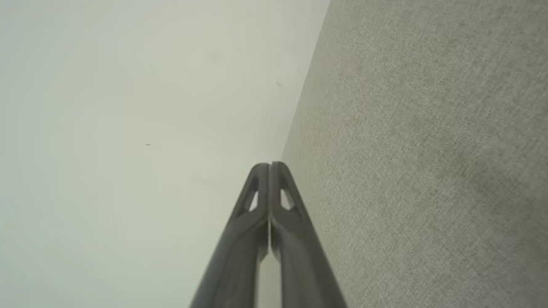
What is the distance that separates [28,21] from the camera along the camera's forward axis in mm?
459

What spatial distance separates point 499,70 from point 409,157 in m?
0.070

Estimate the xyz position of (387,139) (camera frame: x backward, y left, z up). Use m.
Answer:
(-0.222, -0.084, 0.011)

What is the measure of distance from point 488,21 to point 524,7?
0.019 m

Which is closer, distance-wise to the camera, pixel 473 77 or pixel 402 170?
pixel 473 77

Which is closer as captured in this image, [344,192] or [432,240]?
[432,240]

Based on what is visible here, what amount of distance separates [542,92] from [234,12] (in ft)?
1.565

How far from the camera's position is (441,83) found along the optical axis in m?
0.181

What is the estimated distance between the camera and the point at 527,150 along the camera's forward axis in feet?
0.415

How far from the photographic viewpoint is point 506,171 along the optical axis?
13.4 cm

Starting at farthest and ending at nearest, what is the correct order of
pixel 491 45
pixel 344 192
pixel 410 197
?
pixel 344 192
pixel 410 197
pixel 491 45

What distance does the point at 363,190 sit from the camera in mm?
240

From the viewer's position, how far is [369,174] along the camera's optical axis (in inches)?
9.35

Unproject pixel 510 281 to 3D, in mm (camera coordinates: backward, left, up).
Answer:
(-124, -102, -55)

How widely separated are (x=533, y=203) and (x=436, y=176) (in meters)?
0.053

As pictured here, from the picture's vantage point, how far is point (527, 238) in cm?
12.0

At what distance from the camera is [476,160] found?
0.149m

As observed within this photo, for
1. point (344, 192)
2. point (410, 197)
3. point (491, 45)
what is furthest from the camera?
point (344, 192)

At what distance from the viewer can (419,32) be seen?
210 mm

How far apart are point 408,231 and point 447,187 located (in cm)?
3.9

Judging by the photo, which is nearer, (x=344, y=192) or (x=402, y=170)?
(x=402, y=170)

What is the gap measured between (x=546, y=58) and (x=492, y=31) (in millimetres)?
36

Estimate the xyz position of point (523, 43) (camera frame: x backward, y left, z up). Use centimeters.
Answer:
(-13.6, -11.6, 5.2)
